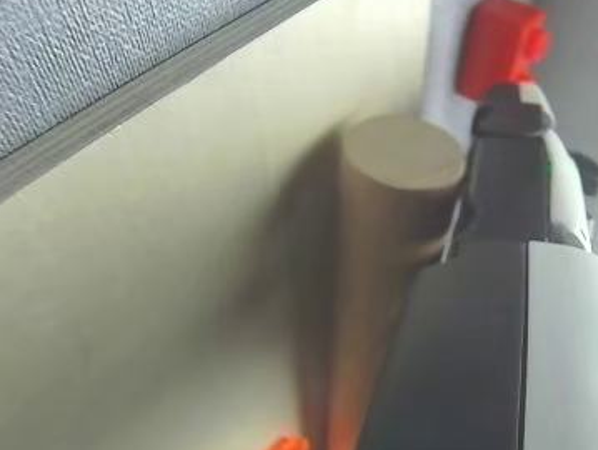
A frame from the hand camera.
If I drew a straight line from pixel [94, 334] to pixel [84, 389], how long would it be in millimetres? Digits only.
11
Work out how far pixel [84, 389] is from the camera's viewpoint. (Unit: millimetres) Digits only.
98
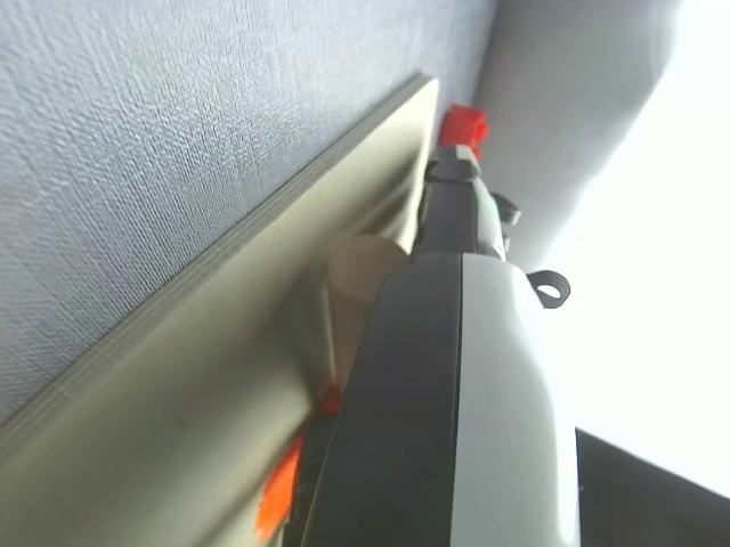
If I drew a straight line from pixel [96, 366] to pixel [25, 415], how long would it be in millimetres? Digits only.
11
Work out how far pixel [119, 348] is from the camera's viewpoint. (Unit: millimetres) Digits only.
66
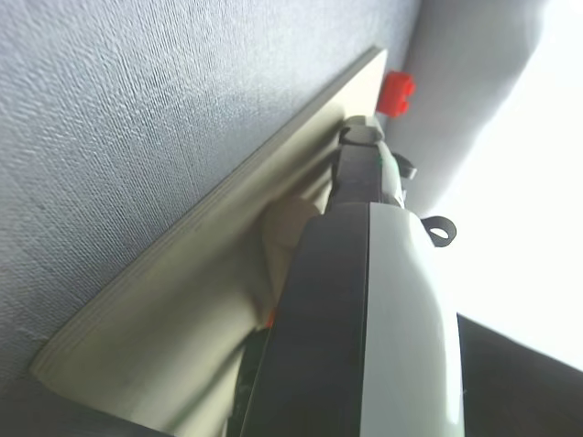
If I drew a straight line from pixel [99, 318] to pixel [117, 276], how long would it be in millimetres? Digits only.
11
Work out how far pixel [99, 318] is from the camera's viewpoint. (Unit: millimetres) Digits only.
79
